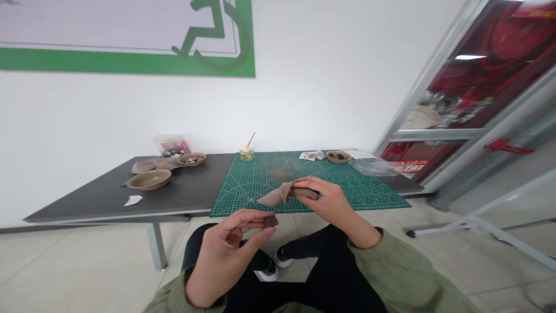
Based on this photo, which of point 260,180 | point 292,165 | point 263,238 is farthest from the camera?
point 292,165

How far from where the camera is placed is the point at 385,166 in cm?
58.3

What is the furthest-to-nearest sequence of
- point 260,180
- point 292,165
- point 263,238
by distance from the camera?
point 292,165 → point 260,180 → point 263,238

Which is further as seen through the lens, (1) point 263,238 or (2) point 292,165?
(2) point 292,165

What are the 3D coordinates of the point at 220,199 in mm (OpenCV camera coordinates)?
(-169, 175, 417)

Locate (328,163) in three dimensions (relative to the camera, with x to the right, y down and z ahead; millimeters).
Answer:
(243, 41, 628)

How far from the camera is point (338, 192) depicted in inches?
9.71

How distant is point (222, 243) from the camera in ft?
0.607

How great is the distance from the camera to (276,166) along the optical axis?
60.4cm

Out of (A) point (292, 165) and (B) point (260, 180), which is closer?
(B) point (260, 180)

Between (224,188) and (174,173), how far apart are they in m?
0.236

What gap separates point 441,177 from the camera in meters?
1.142

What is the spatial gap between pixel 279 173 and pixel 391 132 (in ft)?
2.296

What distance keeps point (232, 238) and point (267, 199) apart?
0.102m

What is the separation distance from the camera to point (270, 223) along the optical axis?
0.203 meters

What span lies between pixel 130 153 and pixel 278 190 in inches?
40.04

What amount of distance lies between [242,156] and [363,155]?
577mm

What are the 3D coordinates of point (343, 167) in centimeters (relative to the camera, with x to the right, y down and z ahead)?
(30.1, 6.1, 60.2)

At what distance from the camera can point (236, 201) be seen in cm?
41.0

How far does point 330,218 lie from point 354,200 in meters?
0.240

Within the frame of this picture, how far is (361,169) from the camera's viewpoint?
565 mm

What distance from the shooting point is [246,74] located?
502 mm
